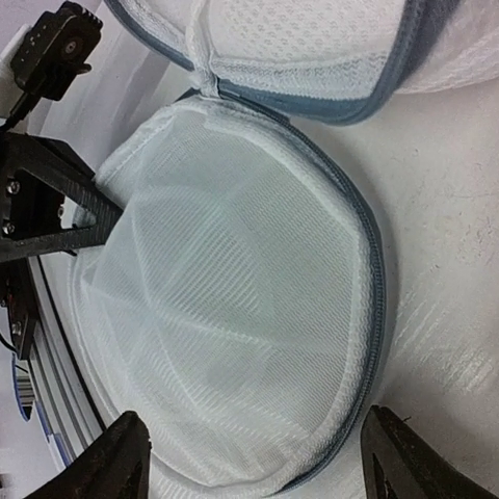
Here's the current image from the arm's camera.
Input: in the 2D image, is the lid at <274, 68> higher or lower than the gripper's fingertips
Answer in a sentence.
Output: The lid at <274, 68> is higher in the 2D image.
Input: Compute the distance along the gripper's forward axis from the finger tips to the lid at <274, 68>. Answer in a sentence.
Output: For the fingertips to be even with the lid at <274, 68>, the arm must advance 7.4 centimetres.
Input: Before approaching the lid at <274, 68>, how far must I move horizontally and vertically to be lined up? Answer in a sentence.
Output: In the plane normal to the approach direction, the tool must move to align with the lid at <274, 68> by 0.7 centimetres right and 9.5 centimetres up.
